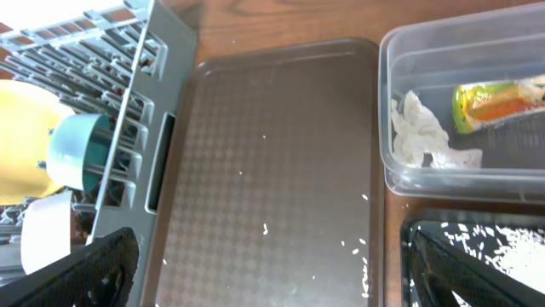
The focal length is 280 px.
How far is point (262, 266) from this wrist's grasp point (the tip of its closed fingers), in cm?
25.4

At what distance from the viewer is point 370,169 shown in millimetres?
313

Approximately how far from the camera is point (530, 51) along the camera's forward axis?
0.812 ft

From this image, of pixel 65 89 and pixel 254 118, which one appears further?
pixel 65 89

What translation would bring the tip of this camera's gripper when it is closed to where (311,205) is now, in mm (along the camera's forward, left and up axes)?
(232, -49, -28)

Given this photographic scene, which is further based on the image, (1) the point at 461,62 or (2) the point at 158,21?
(2) the point at 158,21

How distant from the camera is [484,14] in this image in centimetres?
22.4

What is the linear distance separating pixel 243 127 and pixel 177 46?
0.180 m

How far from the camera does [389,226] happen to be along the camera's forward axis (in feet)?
0.950

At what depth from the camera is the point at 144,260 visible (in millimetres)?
374

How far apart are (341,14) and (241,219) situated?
31.6 centimetres

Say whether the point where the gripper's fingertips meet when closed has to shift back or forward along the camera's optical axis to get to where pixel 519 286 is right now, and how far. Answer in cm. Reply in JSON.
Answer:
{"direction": "back", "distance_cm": 3.7}

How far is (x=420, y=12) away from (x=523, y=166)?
0.711ft

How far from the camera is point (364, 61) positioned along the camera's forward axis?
353mm

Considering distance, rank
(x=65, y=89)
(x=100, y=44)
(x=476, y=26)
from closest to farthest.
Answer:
(x=476, y=26) < (x=65, y=89) < (x=100, y=44)

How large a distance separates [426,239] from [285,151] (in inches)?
10.89

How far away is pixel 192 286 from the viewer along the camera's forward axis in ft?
1.156

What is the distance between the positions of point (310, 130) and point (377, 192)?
0.361ft

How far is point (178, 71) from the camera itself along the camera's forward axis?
44.0 centimetres

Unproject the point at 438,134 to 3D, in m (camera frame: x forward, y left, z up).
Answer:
(0.282, -0.174, 0.018)

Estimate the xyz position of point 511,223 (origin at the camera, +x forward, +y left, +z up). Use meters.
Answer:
(0.253, -0.223, -0.066)

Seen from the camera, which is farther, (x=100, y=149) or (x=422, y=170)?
(x=100, y=149)

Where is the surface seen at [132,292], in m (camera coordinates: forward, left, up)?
(0.358, 0.180, -0.183)

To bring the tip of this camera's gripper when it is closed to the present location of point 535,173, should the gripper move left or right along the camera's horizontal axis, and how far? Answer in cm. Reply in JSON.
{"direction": "right", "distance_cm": 18.1}

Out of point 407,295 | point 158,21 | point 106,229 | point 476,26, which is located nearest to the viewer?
point 476,26

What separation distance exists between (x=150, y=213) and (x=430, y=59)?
0.391 meters

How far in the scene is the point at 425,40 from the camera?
0.826ft
